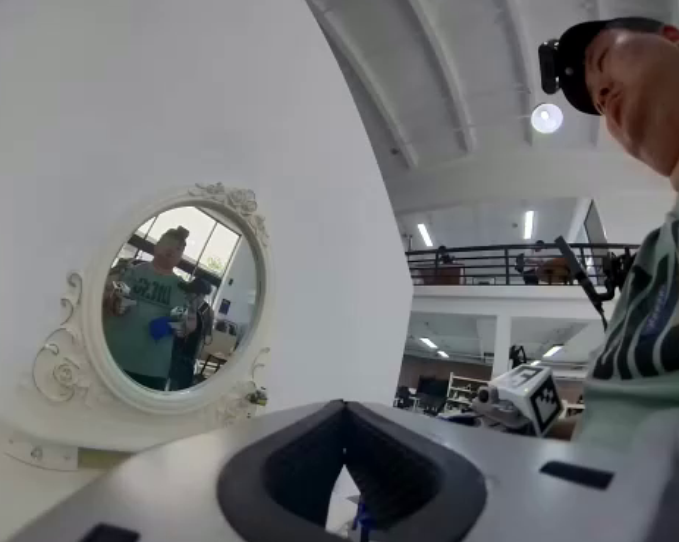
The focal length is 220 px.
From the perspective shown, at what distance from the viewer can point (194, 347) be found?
576mm

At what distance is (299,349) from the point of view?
2.857 ft

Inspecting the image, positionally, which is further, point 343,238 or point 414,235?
point 414,235

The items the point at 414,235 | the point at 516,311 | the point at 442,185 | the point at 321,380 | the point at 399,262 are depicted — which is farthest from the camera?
the point at 414,235

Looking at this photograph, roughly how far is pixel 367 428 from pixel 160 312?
2.184ft

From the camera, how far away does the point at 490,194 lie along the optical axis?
4.488 meters

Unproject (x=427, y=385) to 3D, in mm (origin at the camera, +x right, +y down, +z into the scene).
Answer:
(2768, 3576, 6091)

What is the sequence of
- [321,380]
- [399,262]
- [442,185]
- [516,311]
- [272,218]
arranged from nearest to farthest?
[272,218] < [321,380] < [399,262] < [516,311] < [442,185]

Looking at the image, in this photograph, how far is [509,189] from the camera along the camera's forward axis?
14.063 feet

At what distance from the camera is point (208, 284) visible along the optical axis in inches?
25.26

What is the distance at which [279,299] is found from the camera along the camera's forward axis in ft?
2.662

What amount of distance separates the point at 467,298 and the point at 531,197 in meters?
3.007

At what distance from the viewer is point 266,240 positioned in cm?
75.2

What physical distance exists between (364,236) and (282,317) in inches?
31.72

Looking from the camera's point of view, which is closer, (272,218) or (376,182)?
(272,218)

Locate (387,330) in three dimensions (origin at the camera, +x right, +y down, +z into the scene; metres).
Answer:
(0.371, 0.452, 1.626)

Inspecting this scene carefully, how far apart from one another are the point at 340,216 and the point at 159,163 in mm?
869

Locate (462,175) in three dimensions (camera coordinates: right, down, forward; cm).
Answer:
(285.3, -230.4, 465.0)

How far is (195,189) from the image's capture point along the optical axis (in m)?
0.560

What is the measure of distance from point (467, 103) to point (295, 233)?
503.5cm

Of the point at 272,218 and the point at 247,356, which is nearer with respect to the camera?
the point at 247,356

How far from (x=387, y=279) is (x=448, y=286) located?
125.24 inches

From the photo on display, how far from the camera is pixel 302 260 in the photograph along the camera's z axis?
0.935m
